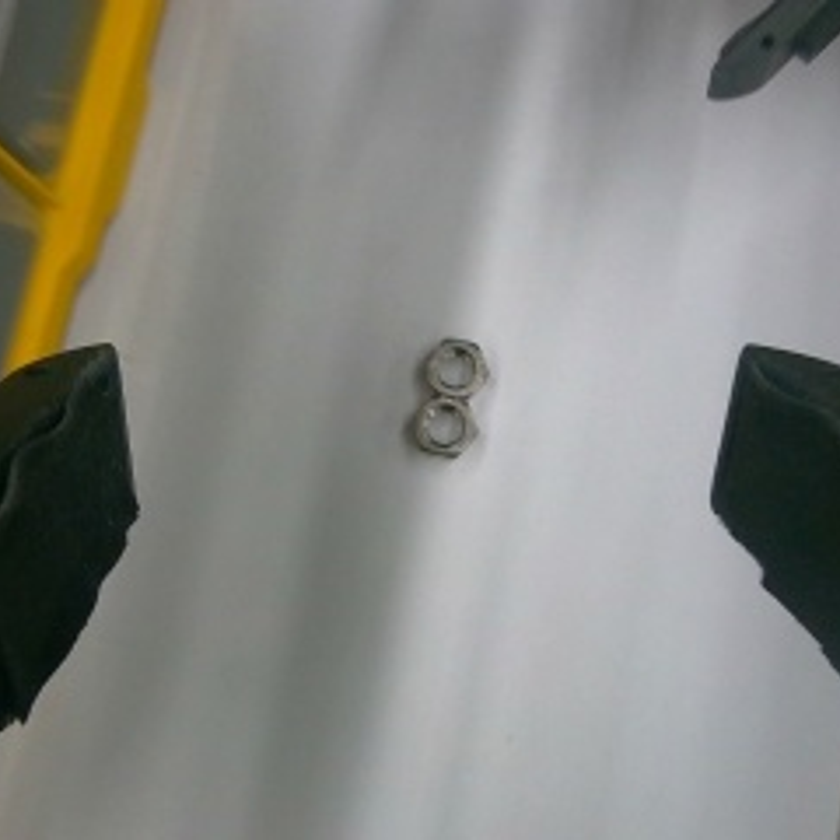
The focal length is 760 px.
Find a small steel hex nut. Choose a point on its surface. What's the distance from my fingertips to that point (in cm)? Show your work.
Where the fingertips would meet: at (408, 387), depth ≈ 10.8 cm
Small steel hex nut: at (460, 355), depth ≈ 27.6 cm
Ahead = object depth - fingertip depth = 27.6 - 10.8 = 16.8 cm
Right of the fingertips ≈ 2.6 cm
Down from the fingertips ≈ -1.9 cm
Distance = √(ahead² + right² + down²) = √(16.8² + 2.6² + (-1.9)²) = 17.1 cm
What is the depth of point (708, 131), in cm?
28.8
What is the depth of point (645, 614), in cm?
26.7
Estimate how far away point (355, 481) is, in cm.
28.0
